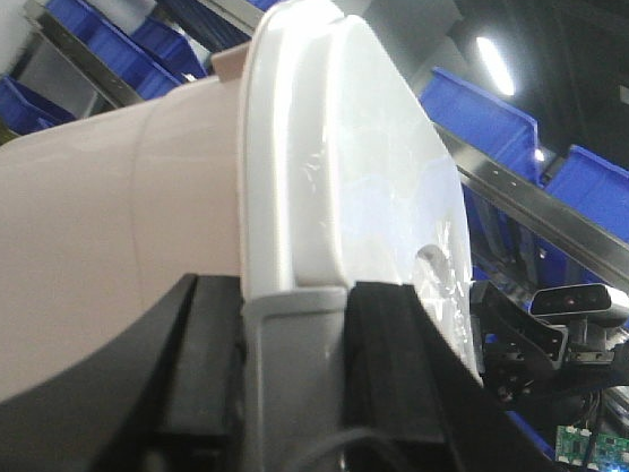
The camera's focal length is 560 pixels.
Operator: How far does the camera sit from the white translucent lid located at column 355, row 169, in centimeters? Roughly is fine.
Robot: 13 cm
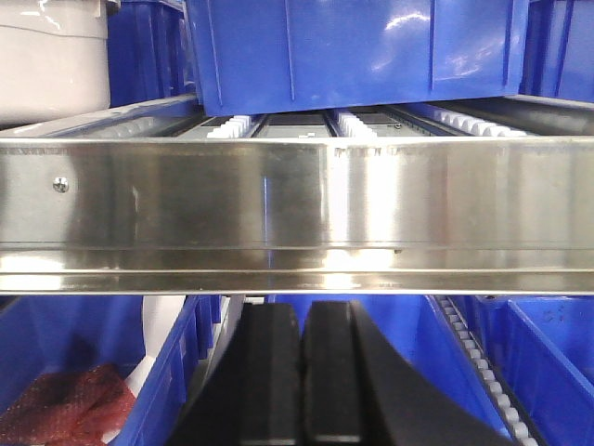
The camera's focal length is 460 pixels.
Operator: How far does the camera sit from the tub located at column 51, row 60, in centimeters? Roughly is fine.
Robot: 52 cm
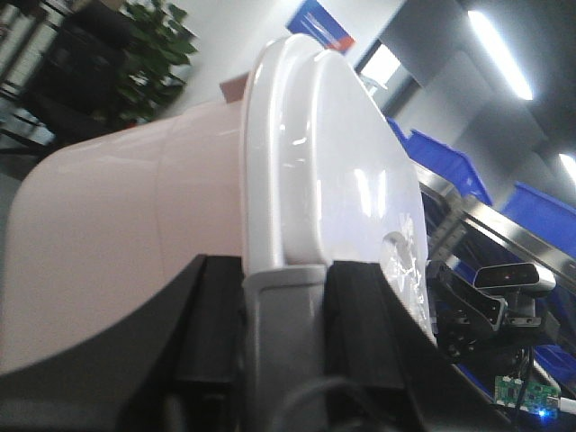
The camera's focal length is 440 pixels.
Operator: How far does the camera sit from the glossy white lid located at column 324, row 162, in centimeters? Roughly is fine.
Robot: 12 cm
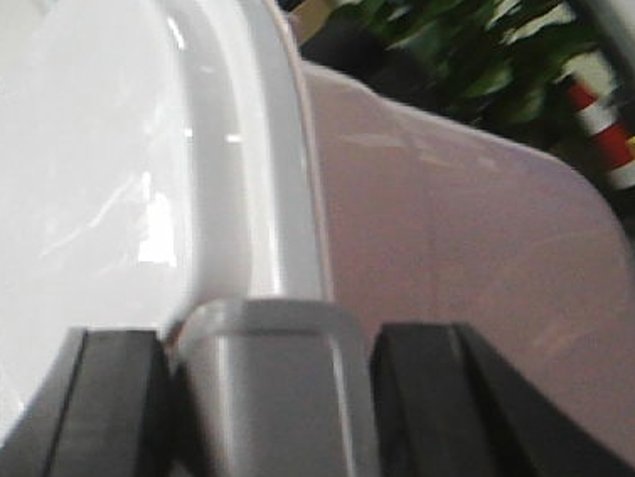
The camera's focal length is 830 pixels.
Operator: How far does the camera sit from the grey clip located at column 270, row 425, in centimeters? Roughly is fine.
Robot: 10 cm
